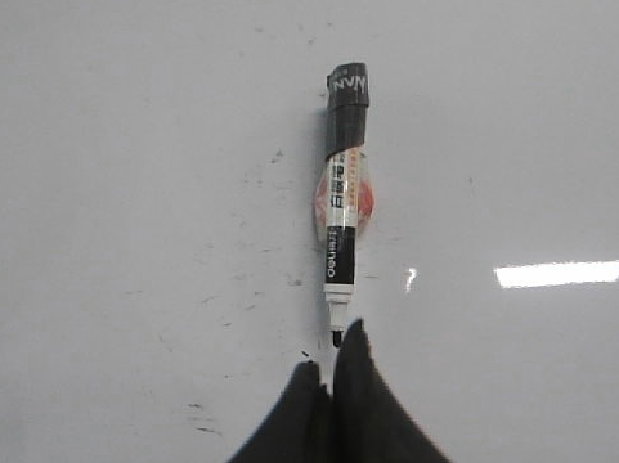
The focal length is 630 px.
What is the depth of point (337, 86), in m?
0.309
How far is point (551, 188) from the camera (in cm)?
32.8
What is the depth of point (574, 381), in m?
0.318
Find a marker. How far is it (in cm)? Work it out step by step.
Location: (344, 201)
Edges: (315, 205), (372, 205)
Span in the image = 372 - 315 = 57 px
Real span: about 2.9 cm
Depth = focal length * real span / span in the image = 630 * 2.9 / 57 = 32.1 cm
